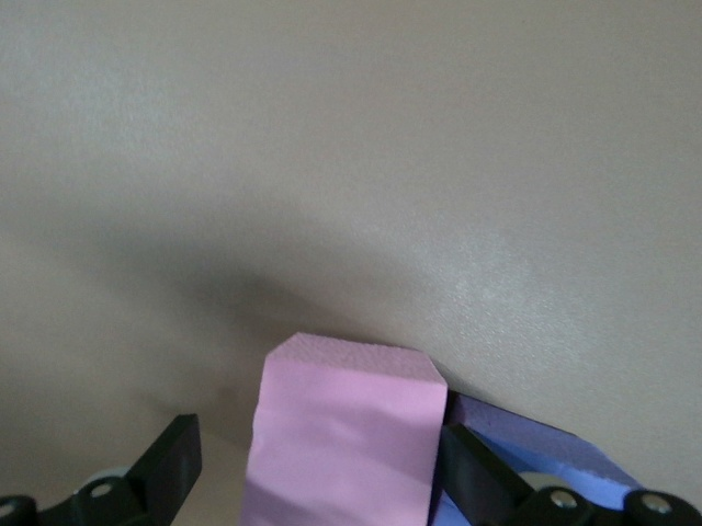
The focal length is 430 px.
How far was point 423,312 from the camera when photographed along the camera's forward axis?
192mm

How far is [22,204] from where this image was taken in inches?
8.04

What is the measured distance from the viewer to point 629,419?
0.185m

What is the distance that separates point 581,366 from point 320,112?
6.53 inches

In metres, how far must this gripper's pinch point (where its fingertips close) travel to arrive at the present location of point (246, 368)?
0.051

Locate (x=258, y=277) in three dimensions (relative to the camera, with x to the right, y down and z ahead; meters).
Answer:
(-0.044, 0.006, 0.197)

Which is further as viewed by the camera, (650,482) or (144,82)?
(144,82)

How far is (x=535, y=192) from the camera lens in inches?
7.56

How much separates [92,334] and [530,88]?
23.5cm

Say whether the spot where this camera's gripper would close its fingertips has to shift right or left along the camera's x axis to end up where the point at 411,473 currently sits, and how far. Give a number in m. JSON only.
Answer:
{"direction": "right", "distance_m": 0.028}

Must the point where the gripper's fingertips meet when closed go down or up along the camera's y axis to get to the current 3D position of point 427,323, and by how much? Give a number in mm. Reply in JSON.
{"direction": "up", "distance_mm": 33}

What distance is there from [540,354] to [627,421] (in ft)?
0.157

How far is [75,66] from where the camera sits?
0.206 metres

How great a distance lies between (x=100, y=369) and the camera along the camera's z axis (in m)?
0.198

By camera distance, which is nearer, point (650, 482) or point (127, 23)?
point (650, 482)

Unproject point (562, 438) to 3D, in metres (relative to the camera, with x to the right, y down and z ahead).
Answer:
(0.084, 0.070, 0.169)

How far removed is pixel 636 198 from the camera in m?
0.189

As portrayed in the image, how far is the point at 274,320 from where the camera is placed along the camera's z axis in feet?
0.641

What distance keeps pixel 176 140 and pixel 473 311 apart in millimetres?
161

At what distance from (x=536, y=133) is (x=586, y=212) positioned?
42 mm

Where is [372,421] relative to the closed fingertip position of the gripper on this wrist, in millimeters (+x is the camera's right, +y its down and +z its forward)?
(16, -13, -36)

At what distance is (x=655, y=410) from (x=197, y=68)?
262 millimetres

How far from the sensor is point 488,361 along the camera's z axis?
0.190 meters

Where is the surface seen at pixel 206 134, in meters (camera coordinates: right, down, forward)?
(-0.070, -0.062, 0.201)
